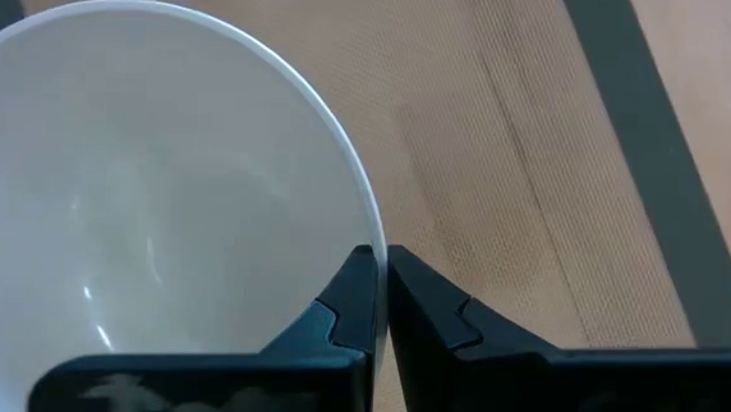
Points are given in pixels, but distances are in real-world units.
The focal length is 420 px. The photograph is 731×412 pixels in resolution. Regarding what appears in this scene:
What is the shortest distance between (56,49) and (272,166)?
2.57 inches

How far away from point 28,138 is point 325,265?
96 millimetres

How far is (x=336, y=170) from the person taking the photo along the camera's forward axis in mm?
115

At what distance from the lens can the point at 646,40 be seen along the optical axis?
0.18 metres

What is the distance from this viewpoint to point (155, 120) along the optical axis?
4.83 inches

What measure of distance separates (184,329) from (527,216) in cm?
14.5

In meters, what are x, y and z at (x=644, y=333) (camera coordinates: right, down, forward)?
(0.119, 0.054, 0.182)

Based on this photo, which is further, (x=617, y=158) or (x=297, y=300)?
(x=617, y=158)

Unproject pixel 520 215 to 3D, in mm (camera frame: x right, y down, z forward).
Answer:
(68, 4, 185)

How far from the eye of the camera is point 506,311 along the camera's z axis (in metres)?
0.19

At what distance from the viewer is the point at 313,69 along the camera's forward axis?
0.19 metres

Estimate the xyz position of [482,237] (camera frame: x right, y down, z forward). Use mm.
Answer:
(52, 14, 187)

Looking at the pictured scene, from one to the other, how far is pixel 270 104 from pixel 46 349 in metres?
0.11

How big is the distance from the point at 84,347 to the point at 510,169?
178 mm

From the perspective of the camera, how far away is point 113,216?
134mm

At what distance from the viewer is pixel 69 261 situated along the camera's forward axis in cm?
13.3

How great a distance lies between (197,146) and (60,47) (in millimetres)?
43

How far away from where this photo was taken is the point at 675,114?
178mm

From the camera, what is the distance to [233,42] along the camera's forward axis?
106 mm

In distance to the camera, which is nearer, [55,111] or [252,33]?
[55,111]

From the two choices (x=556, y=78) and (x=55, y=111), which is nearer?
(x=55, y=111)
